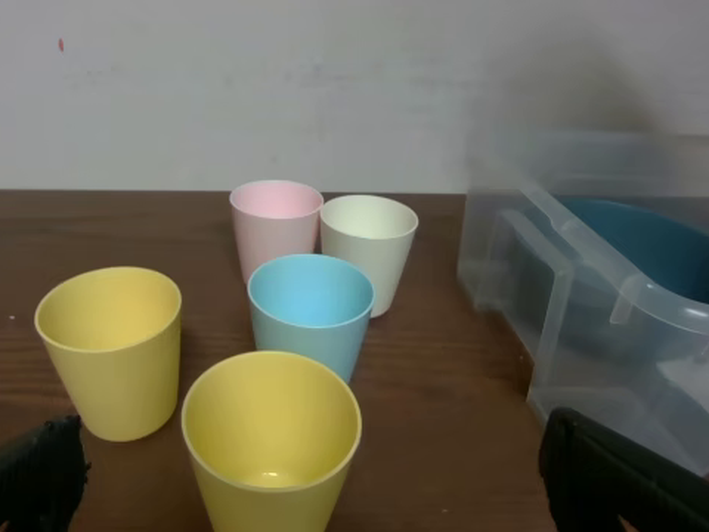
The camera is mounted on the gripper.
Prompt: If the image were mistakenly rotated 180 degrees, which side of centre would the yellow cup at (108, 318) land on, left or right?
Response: Right.

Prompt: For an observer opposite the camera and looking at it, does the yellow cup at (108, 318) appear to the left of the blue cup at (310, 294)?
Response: No.

